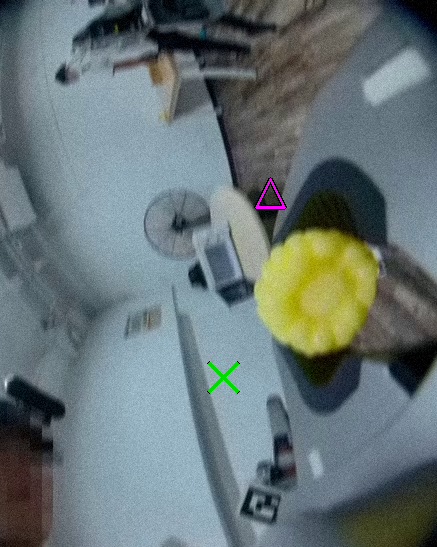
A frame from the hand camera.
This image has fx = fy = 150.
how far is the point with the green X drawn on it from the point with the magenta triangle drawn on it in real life 6.4 ft.
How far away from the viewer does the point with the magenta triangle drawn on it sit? 5.1 ft.
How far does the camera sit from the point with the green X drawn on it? 4.0 ft.
